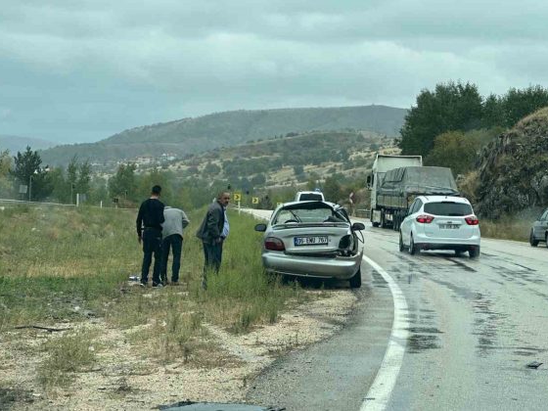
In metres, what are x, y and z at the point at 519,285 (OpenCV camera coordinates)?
(5.05, 1.64, 18.28)

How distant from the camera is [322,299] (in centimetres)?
1529

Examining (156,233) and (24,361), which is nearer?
(24,361)

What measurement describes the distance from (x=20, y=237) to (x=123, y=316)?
24.4m

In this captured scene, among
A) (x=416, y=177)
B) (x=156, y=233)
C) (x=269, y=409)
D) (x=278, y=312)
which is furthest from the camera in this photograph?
(x=416, y=177)

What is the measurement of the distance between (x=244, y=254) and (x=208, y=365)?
42.7 feet

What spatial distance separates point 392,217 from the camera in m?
48.3

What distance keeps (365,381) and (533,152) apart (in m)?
48.3

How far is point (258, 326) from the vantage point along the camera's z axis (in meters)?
11.8

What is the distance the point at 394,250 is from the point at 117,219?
40.1 m

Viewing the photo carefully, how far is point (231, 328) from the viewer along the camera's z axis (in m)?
11.5

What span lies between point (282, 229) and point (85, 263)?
29.6 ft

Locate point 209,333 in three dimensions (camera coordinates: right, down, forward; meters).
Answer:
(-0.80, 1.60, 11.08)

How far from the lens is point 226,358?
9.37m

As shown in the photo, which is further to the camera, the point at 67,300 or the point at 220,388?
the point at 67,300

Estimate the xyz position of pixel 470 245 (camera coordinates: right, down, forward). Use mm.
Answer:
(5814, 1175, 26292)

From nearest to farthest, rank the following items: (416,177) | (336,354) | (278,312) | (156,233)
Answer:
(336,354) < (278,312) < (156,233) < (416,177)

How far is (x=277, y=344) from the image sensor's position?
10.4 m

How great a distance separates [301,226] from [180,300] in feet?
10.3

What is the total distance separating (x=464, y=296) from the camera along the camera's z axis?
15965 millimetres

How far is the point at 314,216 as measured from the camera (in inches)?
690

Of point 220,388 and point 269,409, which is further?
point 220,388

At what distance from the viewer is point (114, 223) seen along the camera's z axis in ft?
204
